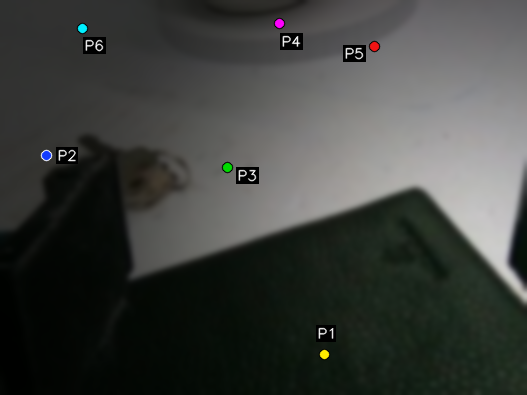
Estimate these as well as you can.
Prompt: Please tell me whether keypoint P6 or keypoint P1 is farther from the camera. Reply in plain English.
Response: Comparing keypoint P1 and keypoint P6, the more distant object is keypoint P6.

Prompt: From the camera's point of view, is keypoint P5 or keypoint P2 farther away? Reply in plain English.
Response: Of the two, keypoint P2 and keypoint P5, the farther is keypoint P5.

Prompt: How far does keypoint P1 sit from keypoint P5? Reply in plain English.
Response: Keypoint P5 and keypoint P1 sit about 209 mm from each other.

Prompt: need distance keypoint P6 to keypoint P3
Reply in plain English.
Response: As the crow flies, keypoint P6 to keypoint P3 is 209 mm.

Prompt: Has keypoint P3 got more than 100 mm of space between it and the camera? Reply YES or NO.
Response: YES

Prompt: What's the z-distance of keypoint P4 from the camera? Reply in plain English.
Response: The distance from the camera to keypoint P4 is 307 mm.

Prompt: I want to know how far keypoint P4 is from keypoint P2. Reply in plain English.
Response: The 3D distance between keypoint P4 and keypoint P2 comes to 145 mm.

